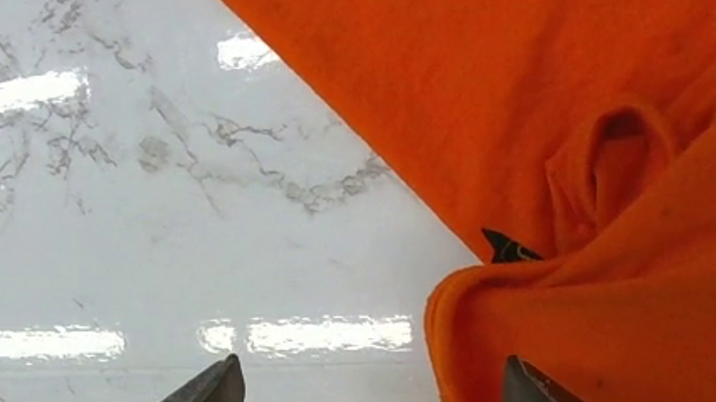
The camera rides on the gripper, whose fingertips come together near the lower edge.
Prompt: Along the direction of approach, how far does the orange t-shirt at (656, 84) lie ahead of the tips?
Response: 0.079 m.

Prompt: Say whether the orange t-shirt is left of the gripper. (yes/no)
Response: No.

